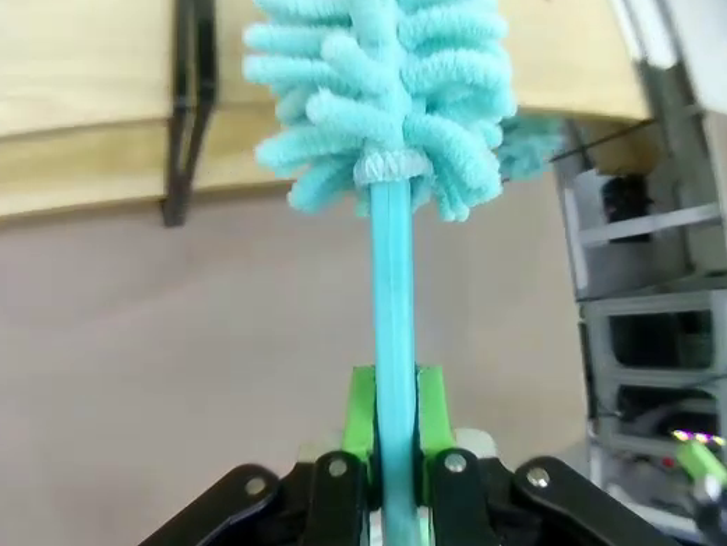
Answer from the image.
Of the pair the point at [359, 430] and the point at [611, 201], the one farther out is the point at [611, 201].
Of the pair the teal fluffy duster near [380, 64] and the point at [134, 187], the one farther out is the point at [134, 187].
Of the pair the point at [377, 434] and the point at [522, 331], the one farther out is the point at [522, 331].
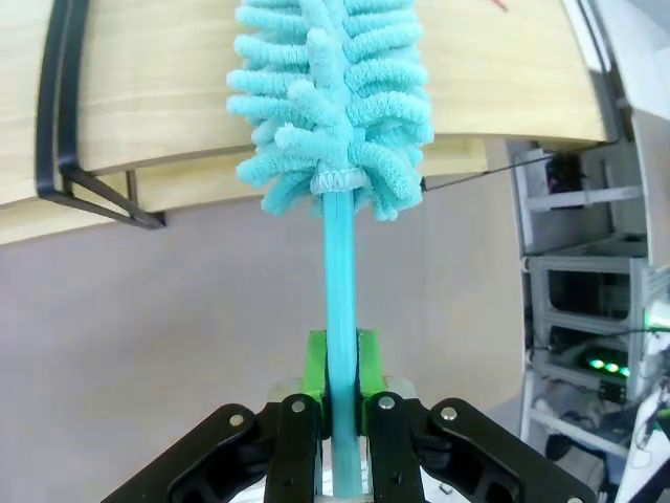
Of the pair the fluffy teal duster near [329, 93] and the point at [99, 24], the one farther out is the point at [99, 24].
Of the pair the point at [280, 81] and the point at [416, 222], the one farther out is the point at [416, 222].
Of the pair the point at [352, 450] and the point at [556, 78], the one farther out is the point at [556, 78].
